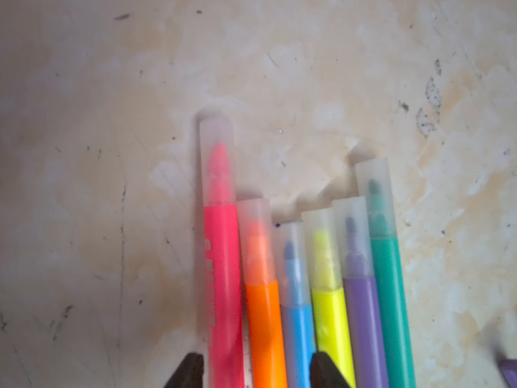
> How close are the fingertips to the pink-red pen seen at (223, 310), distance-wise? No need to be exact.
3 cm.
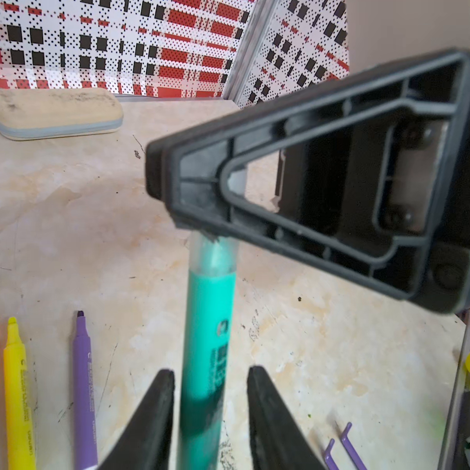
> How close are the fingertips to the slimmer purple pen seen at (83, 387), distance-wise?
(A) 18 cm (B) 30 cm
A
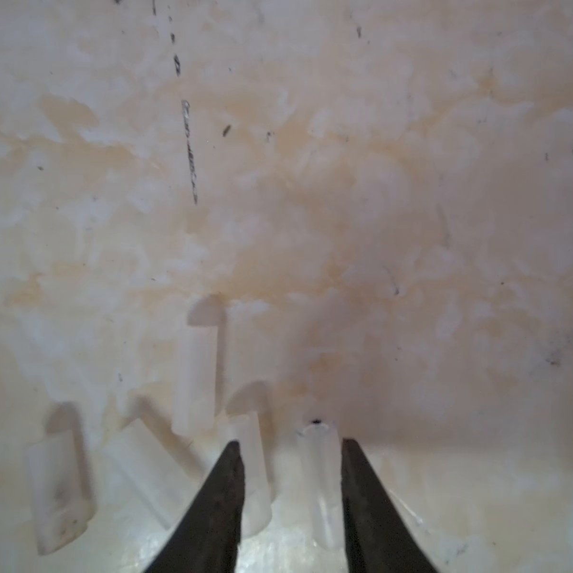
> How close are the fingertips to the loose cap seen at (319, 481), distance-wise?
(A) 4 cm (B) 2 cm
A
